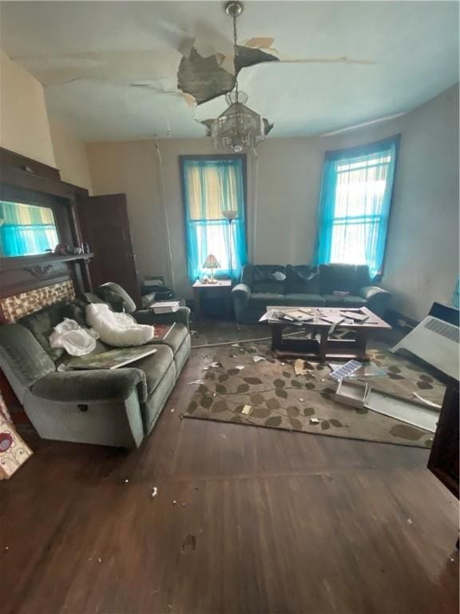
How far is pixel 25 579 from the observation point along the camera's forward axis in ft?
3.45

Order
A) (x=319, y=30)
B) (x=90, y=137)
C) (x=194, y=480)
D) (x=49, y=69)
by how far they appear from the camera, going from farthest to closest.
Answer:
(x=90, y=137)
(x=49, y=69)
(x=319, y=30)
(x=194, y=480)

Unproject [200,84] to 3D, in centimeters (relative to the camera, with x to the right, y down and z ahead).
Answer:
(-28, -211, 235)

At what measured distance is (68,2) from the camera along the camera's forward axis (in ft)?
5.03

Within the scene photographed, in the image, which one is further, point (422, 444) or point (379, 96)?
point (379, 96)

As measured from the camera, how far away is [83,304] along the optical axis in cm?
237

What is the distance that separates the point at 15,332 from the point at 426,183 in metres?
4.37

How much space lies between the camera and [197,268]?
4.34m

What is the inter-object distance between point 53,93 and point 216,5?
193 cm

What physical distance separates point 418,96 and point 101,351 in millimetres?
4315

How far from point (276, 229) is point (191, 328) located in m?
2.24

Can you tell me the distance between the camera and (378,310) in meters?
3.44

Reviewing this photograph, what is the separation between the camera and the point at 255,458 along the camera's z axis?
1.59m

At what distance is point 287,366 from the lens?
8.63 ft

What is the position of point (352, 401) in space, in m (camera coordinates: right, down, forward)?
(1.00, 0.77, 2.02)

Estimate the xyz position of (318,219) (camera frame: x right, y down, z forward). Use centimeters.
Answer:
(151, -149, 423)

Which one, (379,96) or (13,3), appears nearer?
(13,3)

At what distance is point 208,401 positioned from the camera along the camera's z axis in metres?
2.12

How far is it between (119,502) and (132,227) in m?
3.90

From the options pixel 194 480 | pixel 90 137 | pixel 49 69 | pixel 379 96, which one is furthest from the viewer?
pixel 90 137

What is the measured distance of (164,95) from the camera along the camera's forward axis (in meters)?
2.62

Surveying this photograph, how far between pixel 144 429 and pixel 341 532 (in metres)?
1.26
